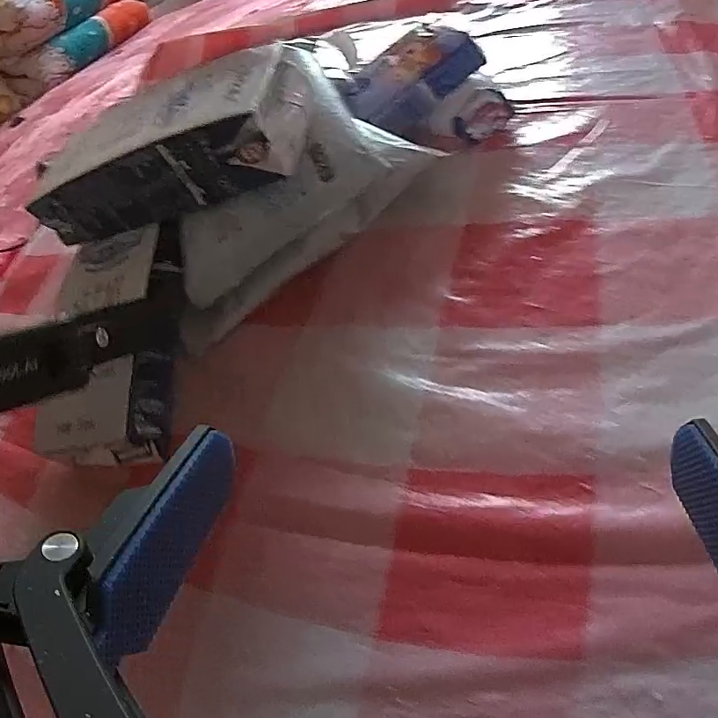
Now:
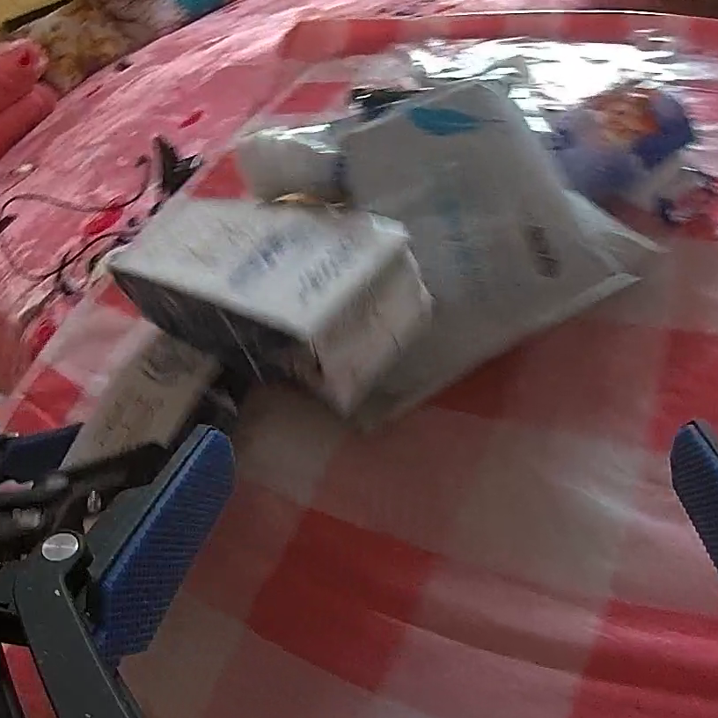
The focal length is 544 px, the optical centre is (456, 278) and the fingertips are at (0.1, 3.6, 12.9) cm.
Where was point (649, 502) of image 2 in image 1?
[446, 374]
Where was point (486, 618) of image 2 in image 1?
[295, 501]
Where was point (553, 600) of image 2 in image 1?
[356, 475]
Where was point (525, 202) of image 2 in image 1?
[309, 128]
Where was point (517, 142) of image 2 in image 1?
[300, 81]
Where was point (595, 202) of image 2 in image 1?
[386, 129]
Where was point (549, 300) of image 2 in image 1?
[329, 201]
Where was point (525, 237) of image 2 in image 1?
[309, 154]
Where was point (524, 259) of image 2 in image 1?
[309, 172]
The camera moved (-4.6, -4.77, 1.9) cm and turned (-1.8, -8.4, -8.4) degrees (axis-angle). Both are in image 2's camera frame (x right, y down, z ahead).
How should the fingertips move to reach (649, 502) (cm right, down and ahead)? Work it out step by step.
Same point in image 1: (446, 374)
Lens distortion: too large to triangulate
Depth ≈ 16.3 cm
Right of the camera ≈ 6.5 cm
Down from the camera ≈ 7.5 cm
Offset = (right, down, depth) - fingertips = (6.5, 7.5, 16.3) - (0.1, 3.6, 12.9) = (6.4, 3.9, 3.4) cm
Between the fingers? no
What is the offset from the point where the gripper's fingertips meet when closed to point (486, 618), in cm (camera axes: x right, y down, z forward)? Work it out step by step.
Same point in image 1: (295, 501)
Lens distortion: too large to triangulate
Depth ≈ 14.7 cm
Right of the camera ≈ 0.9 cm
Down from the camera ≈ 10.7 cm
Offset = (right, down, depth) - fingertips = (0.9, 10.7, 14.7) - (0.1, 3.6, 12.9) = (0.8, 7.1, 1.8) cm
Between the fingers? no
